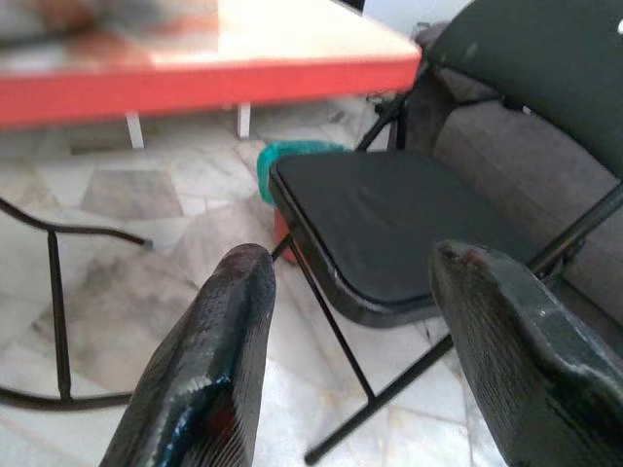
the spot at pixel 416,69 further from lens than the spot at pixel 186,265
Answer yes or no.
No
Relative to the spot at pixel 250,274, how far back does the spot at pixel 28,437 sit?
62.7 centimetres
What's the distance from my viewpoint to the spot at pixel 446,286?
9.4 centimetres
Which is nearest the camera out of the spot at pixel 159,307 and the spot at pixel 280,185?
The spot at pixel 280,185
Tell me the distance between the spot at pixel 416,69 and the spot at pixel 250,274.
19.7 centimetres
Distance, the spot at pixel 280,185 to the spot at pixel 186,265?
46.5 centimetres
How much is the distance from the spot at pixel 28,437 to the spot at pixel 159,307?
32.7 centimetres
